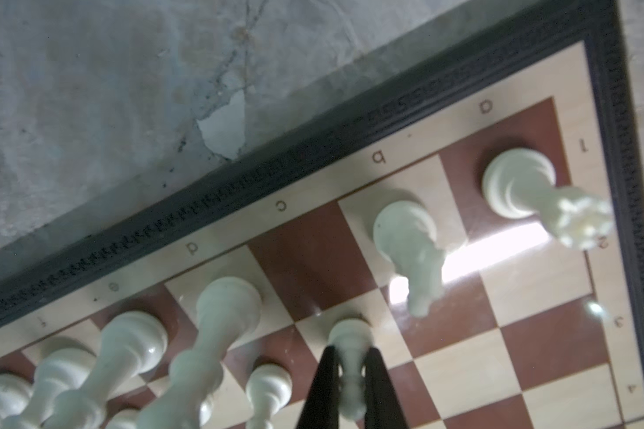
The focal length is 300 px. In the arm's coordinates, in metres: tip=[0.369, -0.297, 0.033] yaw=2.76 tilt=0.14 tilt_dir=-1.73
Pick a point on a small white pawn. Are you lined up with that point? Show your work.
Small white pawn: pixel (352, 338)
Spot straight below the gripper: (346, 342)
Error right in the image: about 0.002 m
Error up in the image: about 0.006 m
Image right, in the arm's axes = (cos(yaw), sin(yaw)) = (cos(2.76), sin(2.76)) = (-0.928, 0.372)
Image up, in the arm's axes = (-sin(yaw), cos(yaw)) = (-0.372, -0.928)
Move = error right * image right + error up * image up = 0.002 * (-0.928, 0.372) + 0.006 * (-0.372, -0.928) = (-0.004, -0.005) m
Target = tip + move = (0.369, -0.297) + (-0.004, -0.005) = (0.365, -0.302) m
Length of the move = sqrt((-0.004)^2 + (-0.005)^2) = 0.006 m
Lined up (within 0.02 m)? 0.006 < 0.02, so yes
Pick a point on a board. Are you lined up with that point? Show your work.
Board: pixel (533, 360)
Spot straight below the gripper: (346, 342)
Error right in the image: about 0.066 m
Error up in the image: about -0.007 m
Image right, in the arm's axes = (cos(yaw), sin(yaw)) = (cos(2.76), sin(2.76)) = (-0.928, 0.372)
Image up, in the arm's axes = (-sin(yaw), cos(yaw)) = (-0.372, -0.928)
Move = error right * image right + error up * image up = 0.066 * (-0.928, 0.372) + (-0.007) * (-0.372, -0.928) = (-0.059, 0.031) m
Target = tip + move = (0.369, -0.297) + (-0.059, 0.031) = (0.310, -0.266) m
Length of the move = sqrt((-0.059)^2 + 0.031^2) = 0.067 m
Lined up (within 0.02 m)? 0.067 >= 0.02, so no
